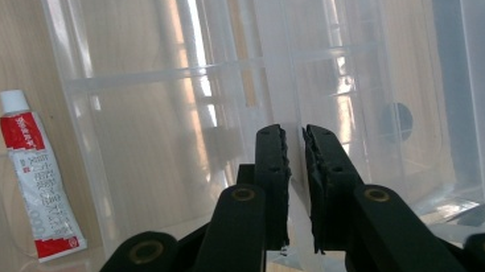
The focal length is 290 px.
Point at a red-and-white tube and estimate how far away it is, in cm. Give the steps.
Location: (36, 184)
Edge pixels: (16, 90), (63, 255)
Size in pixels = √((63 − 16)² + (255 − 90)²) = 172 px
Actual size ≈ 13.7 cm
Distance from the camera = focal length × actual size / size in pixels = 290 × 13.7 / 172 = 23.1 cm
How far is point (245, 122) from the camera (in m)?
0.287
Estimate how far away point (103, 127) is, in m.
0.248
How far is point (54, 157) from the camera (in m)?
0.230
